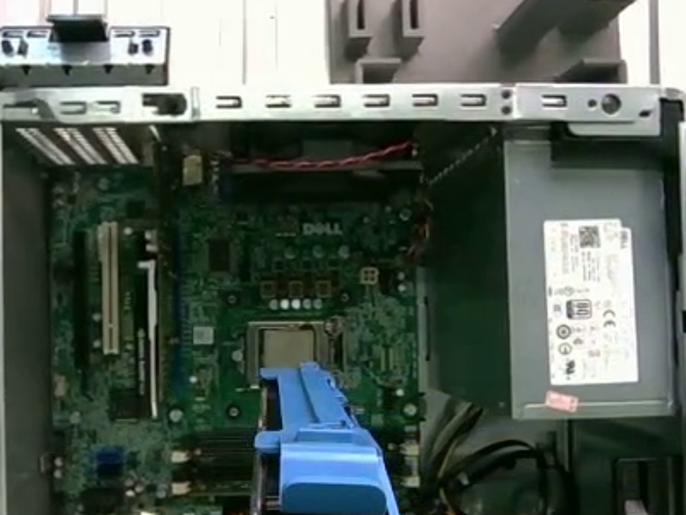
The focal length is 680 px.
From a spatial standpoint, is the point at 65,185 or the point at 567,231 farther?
the point at 65,185

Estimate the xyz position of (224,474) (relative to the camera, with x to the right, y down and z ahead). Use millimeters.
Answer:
(-76, 140, 423)

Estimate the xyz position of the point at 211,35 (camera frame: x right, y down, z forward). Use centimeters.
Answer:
(-9.2, -15.5, 47.5)

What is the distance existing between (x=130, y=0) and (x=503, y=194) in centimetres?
30.2

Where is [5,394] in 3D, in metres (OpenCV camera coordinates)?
(-0.149, 0.060, 0.282)

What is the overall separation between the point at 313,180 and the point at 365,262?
0.12 meters

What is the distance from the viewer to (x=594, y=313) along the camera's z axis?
1.085 ft

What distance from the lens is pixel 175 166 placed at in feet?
1.41

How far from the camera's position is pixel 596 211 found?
1.101 feet

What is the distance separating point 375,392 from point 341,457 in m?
0.34

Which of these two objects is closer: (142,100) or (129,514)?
(142,100)

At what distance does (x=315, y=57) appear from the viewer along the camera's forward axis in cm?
48.4

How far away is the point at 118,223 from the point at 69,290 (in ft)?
0.18

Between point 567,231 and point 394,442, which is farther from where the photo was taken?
point 394,442

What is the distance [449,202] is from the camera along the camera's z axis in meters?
0.42

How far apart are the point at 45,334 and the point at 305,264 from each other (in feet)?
0.57

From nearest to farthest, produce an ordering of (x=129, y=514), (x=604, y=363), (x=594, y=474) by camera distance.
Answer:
(x=604, y=363) → (x=129, y=514) → (x=594, y=474)

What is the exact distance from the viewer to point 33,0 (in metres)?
0.46

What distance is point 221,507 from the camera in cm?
42.0

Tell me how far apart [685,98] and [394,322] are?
0.697 feet

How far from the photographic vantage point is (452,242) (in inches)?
16.41

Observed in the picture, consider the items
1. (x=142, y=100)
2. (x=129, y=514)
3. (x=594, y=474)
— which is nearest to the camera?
(x=142, y=100)

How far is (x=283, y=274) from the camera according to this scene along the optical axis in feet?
1.48
